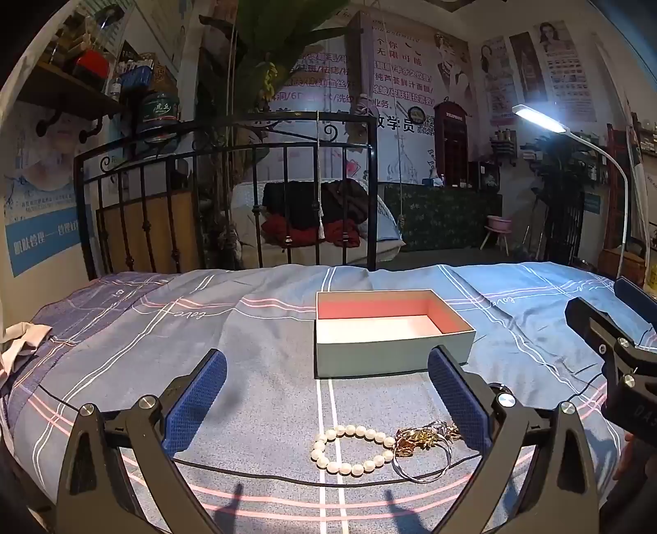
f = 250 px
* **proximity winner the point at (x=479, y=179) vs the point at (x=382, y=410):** the point at (x=382, y=410)
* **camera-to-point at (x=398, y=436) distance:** 0.18 meters
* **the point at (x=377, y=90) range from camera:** 2.33 meters
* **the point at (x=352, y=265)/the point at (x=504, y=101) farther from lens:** the point at (x=504, y=101)
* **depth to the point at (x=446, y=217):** 2.56 meters
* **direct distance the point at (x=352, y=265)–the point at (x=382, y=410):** 1.32 meters
